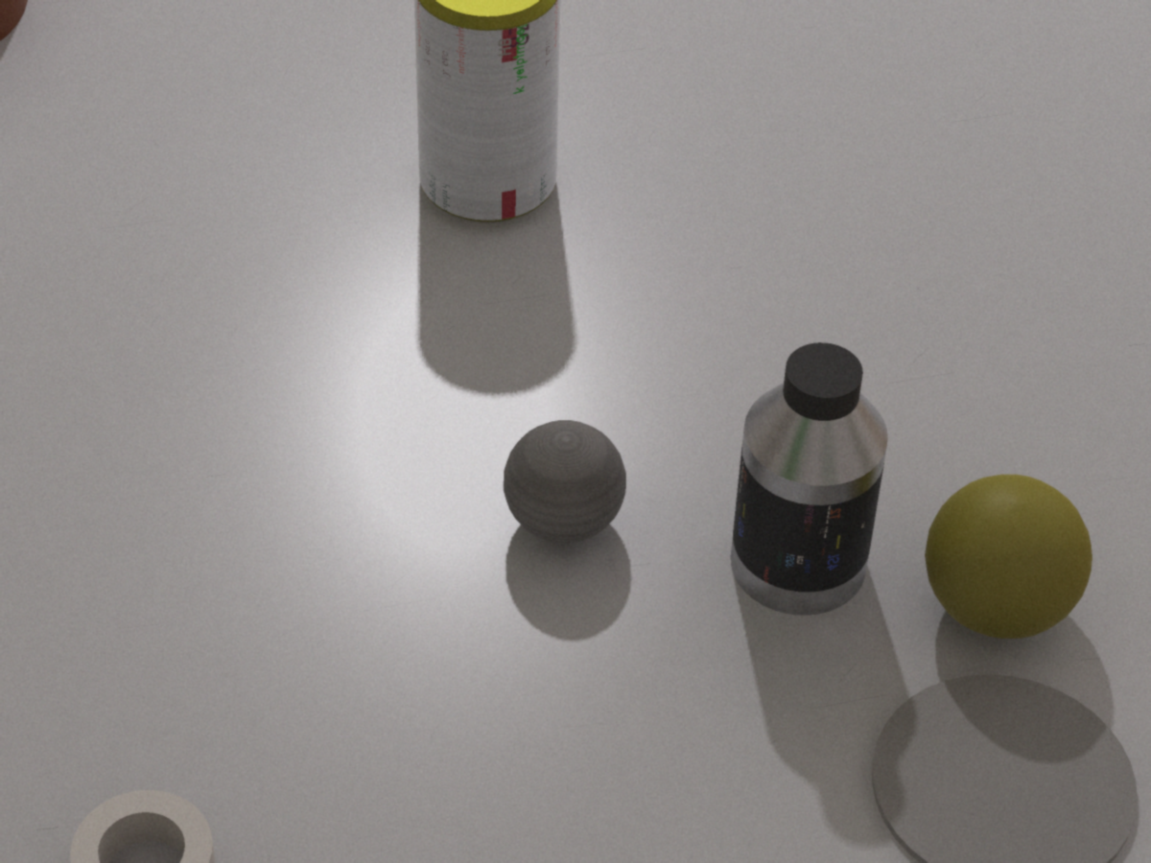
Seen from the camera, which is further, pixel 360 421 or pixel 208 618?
pixel 360 421

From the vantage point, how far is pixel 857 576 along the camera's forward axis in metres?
1.048

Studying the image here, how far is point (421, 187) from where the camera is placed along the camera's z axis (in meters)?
1.225

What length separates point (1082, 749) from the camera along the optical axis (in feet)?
3.288

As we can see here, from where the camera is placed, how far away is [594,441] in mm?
1048

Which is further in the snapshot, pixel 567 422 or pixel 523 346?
pixel 523 346

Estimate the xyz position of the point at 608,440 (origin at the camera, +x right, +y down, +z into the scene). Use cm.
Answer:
(1.4, 0.4, 105.7)

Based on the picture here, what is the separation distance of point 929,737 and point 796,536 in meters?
0.095

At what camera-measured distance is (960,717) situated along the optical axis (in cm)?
101.1

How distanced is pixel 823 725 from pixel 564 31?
1.481 feet

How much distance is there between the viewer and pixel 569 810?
0.982 metres

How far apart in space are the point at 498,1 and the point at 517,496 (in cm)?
23.2

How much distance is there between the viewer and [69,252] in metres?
1.189

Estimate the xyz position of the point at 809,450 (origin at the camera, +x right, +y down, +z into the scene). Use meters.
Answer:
(0.091, 0.007, 0.989)

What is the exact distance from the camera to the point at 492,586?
105.7 centimetres

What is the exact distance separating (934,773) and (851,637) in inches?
2.97
